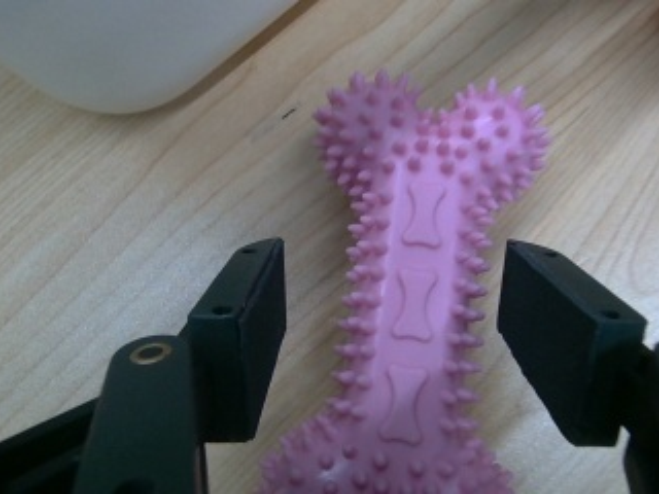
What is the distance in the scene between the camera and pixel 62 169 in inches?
5.66

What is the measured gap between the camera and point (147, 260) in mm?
135

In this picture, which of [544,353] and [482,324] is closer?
[544,353]

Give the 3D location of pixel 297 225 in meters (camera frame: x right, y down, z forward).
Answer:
(-0.009, -0.006, 0.133)

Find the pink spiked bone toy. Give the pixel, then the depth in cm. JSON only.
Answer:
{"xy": [419, 309], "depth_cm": 8.0}

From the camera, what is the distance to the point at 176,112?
0.145 meters

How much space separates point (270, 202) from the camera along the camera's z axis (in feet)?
0.443

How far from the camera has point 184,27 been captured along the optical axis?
0.115 m

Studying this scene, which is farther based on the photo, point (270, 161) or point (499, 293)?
point (270, 161)

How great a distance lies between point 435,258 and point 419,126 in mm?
27

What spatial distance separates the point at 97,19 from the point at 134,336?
82 millimetres

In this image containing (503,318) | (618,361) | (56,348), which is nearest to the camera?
(618,361)

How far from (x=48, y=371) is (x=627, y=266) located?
166mm

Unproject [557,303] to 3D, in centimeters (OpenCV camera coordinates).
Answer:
(3.9, 1.0, 7.5)

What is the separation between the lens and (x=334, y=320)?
125 millimetres

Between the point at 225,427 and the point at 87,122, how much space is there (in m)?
0.118

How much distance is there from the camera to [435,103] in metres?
0.137

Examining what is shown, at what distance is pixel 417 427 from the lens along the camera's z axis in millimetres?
75
